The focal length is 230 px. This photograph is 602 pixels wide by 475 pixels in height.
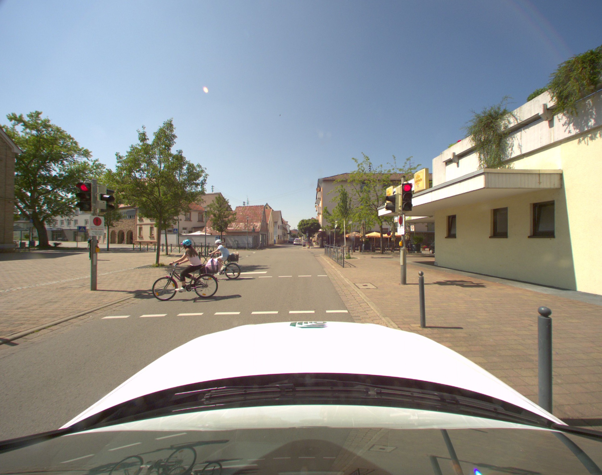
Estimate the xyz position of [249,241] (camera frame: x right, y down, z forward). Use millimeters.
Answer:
(-8421, 764, 34069)

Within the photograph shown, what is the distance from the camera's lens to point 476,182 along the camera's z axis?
610 cm

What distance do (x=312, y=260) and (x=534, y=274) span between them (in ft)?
36.8

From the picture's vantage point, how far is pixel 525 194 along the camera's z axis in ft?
22.5

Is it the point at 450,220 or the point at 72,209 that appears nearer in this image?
the point at 450,220

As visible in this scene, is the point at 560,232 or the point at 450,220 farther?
the point at 450,220

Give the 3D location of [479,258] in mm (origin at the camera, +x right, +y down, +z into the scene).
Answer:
(6580, 823, 8520)

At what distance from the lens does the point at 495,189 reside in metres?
6.35

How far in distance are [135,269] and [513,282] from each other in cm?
1531

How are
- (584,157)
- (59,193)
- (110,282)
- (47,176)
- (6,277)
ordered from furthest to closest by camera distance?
(59,193) > (47,176) > (6,277) > (110,282) > (584,157)

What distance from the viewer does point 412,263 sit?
11965 millimetres

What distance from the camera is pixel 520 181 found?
5.93 meters

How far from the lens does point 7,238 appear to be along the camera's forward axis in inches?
840

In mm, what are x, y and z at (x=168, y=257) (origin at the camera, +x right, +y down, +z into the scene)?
(-11463, 1783, 18860)

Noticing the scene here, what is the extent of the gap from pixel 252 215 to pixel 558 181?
38450mm

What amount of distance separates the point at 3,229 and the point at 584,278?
38.4 m

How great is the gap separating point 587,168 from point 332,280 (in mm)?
6952

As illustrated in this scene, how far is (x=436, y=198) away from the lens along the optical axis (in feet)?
25.5

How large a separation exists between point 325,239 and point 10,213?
37.4m

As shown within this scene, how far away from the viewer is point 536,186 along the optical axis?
5.93 metres

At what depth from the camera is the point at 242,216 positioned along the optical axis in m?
41.2

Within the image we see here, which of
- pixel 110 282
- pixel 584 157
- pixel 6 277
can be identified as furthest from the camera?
pixel 6 277

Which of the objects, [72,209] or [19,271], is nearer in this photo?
[19,271]
